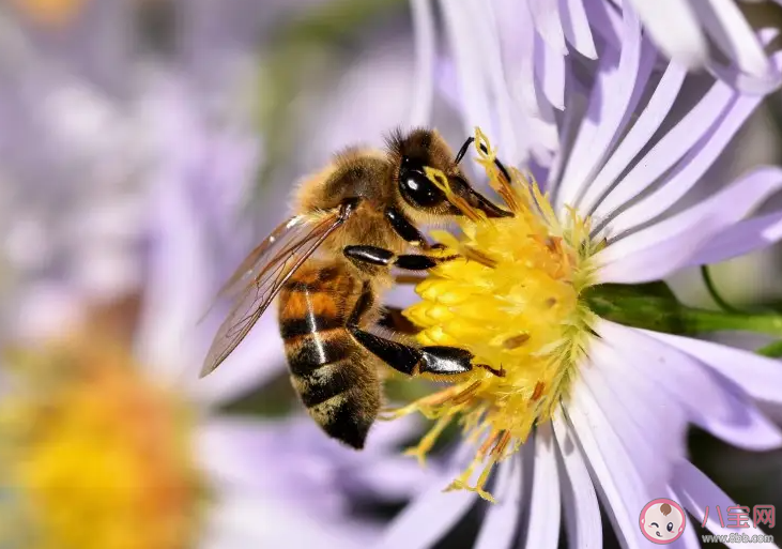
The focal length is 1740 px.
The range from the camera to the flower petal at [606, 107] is 7 centimeters.
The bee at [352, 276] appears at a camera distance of 7 centimeters.
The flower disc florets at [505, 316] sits 7 centimeters from the camera.
